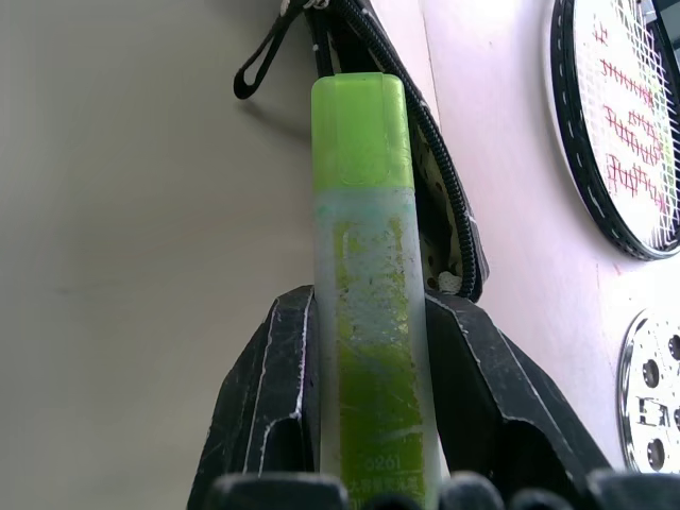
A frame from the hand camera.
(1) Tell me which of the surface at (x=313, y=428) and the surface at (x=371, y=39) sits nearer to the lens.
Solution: surface at (x=313, y=428)
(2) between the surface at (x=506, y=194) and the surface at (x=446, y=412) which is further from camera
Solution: surface at (x=506, y=194)
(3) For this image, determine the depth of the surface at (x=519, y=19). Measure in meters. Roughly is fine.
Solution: 0.35
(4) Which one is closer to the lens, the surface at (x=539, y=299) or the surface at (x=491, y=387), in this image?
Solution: surface at (x=491, y=387)
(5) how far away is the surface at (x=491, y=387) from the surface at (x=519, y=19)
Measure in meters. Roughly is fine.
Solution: 0.38
